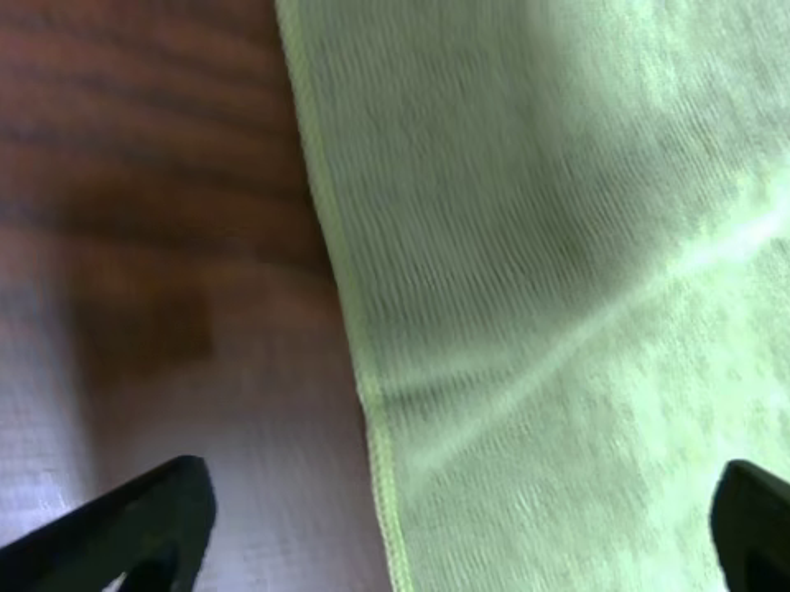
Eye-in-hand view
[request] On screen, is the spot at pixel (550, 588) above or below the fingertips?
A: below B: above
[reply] A
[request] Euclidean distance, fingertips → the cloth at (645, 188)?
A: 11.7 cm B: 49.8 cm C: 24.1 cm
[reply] A
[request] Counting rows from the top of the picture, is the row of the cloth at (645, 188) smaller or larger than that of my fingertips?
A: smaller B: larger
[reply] A
